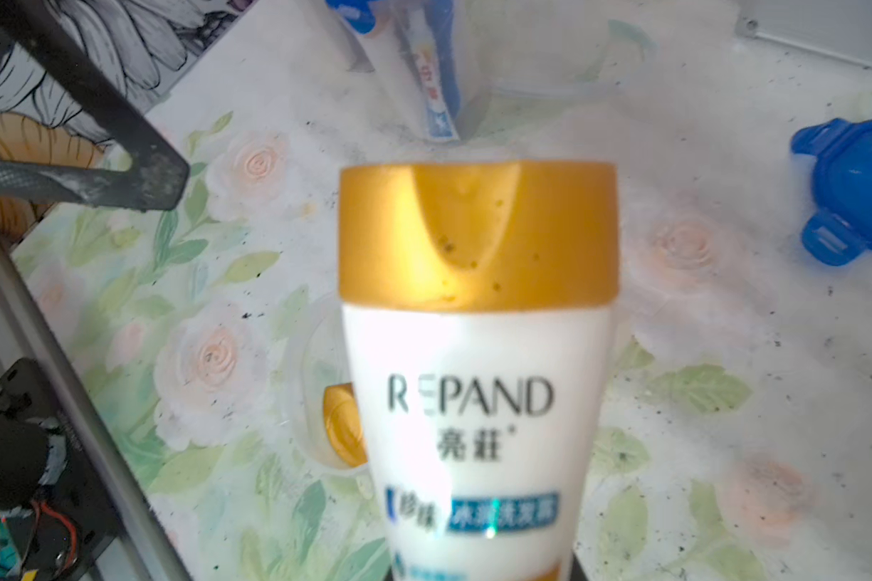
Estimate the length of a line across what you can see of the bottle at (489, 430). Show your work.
Actual span: about 3.3 cm
Edges: (363, 430), (595, 430)
Span in the image = 595 - 363 = 232 px
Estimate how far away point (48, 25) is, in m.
0.145
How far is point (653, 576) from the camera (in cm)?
26.7
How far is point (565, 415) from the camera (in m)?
0.064
